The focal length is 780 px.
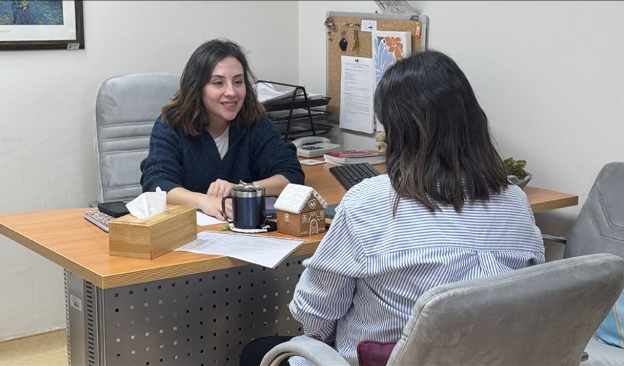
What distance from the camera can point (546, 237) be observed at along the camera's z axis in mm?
2541

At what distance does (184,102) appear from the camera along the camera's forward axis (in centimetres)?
261

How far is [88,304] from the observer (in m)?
2.02

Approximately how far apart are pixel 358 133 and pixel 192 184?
1095 millimetres

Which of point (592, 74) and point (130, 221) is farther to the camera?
point (592, 74)

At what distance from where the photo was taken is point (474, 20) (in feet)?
9.58

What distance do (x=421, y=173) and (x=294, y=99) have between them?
6.22 feet

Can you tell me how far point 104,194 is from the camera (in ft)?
10.0

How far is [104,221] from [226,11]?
5.35 feet

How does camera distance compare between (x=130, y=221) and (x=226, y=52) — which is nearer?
(x=130, y=221)

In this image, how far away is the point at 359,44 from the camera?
3.43 m

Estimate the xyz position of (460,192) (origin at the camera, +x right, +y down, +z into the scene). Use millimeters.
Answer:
(301, 20, 1584)

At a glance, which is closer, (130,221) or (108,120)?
(130,221)

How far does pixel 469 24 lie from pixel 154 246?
1603mm

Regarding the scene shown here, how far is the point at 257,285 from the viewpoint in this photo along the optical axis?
7.45 feet

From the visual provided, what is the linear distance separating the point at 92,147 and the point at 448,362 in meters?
2.35

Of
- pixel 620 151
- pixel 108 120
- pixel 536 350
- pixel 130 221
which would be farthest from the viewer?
pixel 108 120

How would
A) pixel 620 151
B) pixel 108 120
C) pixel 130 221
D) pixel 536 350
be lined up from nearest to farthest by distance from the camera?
pixel 536 350, pixel 130 221, pixel 620 151, pixel 108 120

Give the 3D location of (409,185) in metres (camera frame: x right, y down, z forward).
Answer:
(0.20, 0.01, 1.58)

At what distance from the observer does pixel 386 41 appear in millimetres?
3289

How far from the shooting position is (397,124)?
1.63 m

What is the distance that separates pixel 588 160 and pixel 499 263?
121 centimetres

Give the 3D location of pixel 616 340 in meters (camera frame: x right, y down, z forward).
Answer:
(0.84, 0.44, 2.16)
